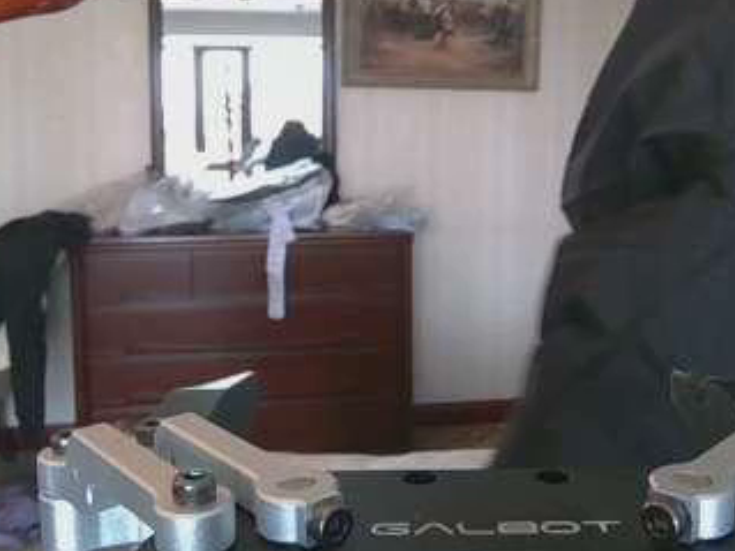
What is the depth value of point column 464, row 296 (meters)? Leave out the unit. 3.802
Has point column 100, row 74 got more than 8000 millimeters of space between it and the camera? no
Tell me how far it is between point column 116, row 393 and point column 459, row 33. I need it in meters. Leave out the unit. 1.881
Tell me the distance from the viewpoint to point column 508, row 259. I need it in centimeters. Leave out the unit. 379.8
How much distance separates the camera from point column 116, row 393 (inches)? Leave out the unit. 126.4
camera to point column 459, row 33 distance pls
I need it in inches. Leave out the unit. 141.3
